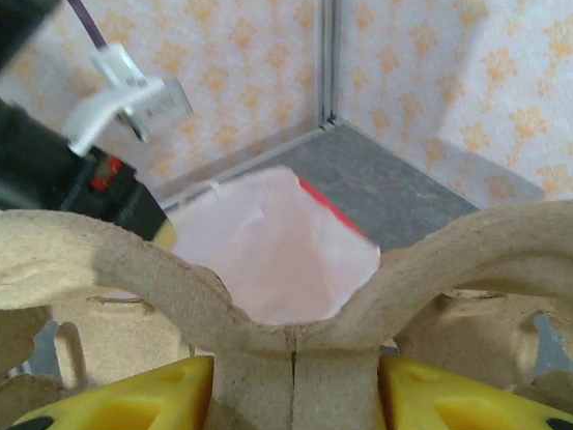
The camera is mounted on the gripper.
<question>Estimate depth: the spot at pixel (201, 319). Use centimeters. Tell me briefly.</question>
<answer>That's 6.4 cm.</answer>
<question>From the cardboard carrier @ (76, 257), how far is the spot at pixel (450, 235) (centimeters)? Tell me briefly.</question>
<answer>Approximately 5.8 cm.</answer>
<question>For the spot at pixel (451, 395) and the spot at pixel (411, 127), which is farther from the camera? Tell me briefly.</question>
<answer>Farther: the spot at pixel (411, 127)</answer>
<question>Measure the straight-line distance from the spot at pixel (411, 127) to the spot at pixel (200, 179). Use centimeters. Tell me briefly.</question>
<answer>Estimated: 44.4 cm.</answer>
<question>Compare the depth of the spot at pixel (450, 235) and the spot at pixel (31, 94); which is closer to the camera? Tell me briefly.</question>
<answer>Going with the spot at pixel (450, 235).</answer>
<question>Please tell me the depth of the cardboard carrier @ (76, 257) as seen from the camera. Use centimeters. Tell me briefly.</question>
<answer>Close to 6.3 cm.</answer>
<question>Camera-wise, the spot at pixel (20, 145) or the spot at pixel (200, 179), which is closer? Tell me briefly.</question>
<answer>The spot at pixel (20, 145) is closest.</answer>
